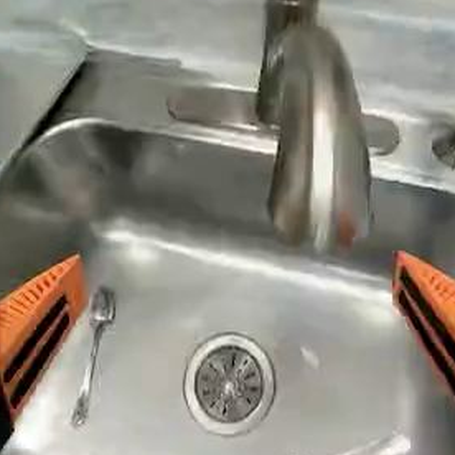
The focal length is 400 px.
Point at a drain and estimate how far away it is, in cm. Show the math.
Pixel: (229, 381)
Edges: (185, 384), (274, 384)
Size in pixels = 274 − 185 = 89 px
Actual size ≈ 11.0 cm
Distance = focal length × actual size / size in pixels = 400 × 11.0 / 89 = 49.4 cm
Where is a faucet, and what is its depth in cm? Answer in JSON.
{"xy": [307, 91], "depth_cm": 19.0}
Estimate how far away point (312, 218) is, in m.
0.183
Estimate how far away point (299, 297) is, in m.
0.535
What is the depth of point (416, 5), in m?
0.405
